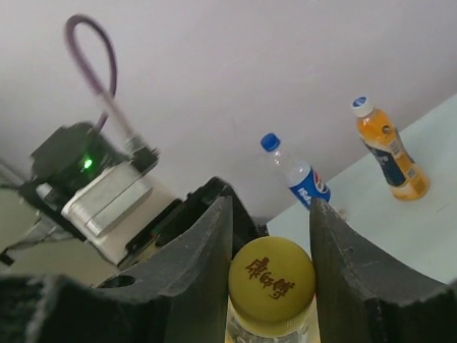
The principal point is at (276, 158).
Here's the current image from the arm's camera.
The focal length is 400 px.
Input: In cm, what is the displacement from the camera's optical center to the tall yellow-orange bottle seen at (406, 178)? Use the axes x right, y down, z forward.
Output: (22.3, 3.4, 68.0)
